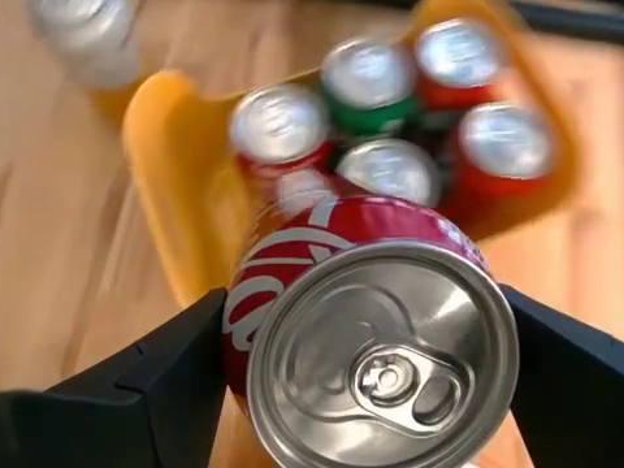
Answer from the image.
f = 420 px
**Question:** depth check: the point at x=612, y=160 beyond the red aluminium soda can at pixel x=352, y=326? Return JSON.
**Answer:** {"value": true}

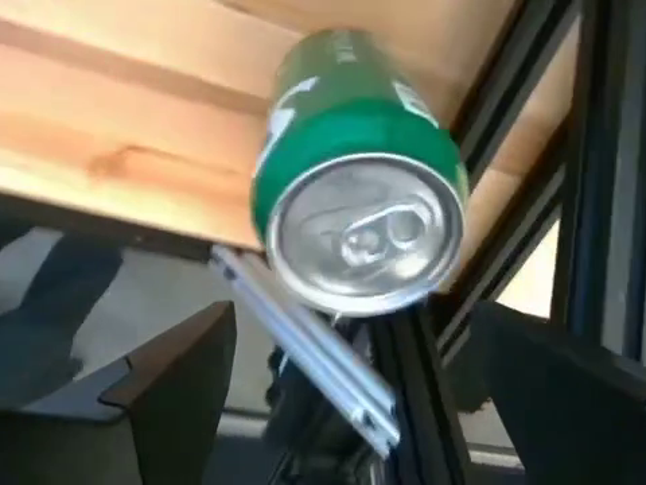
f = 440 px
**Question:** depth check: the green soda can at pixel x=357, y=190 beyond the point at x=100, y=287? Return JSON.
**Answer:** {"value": false}

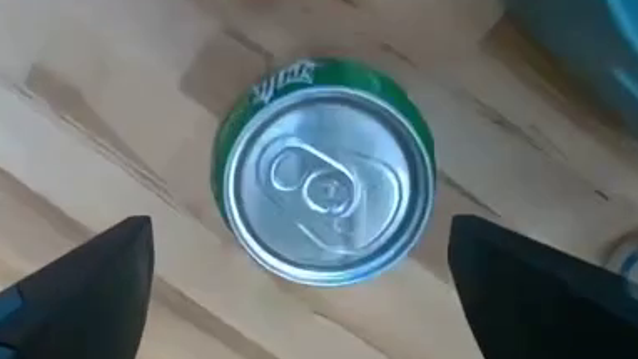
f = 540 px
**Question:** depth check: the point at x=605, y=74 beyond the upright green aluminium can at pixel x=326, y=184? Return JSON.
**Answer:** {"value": true}

